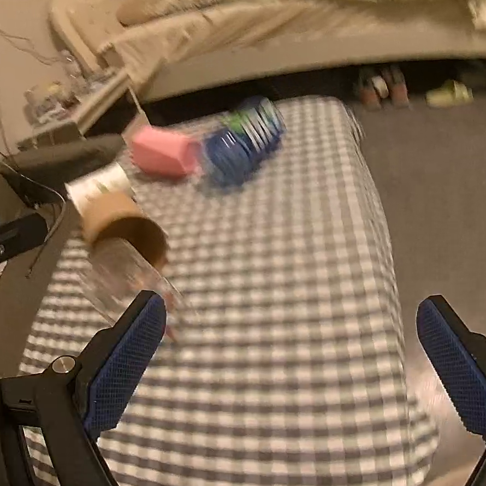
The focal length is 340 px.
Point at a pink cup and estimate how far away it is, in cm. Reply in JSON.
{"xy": [160, 152], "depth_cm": 43.3}
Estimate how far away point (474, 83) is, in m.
1.492
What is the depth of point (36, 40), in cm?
108.7
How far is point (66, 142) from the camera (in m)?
1.021
